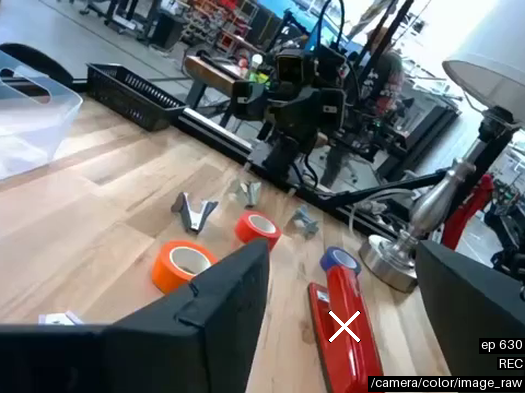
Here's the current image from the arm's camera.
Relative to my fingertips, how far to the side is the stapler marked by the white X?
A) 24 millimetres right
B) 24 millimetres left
A)

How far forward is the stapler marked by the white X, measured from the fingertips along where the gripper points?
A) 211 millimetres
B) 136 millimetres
A)

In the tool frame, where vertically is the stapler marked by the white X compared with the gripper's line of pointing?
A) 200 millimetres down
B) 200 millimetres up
A)

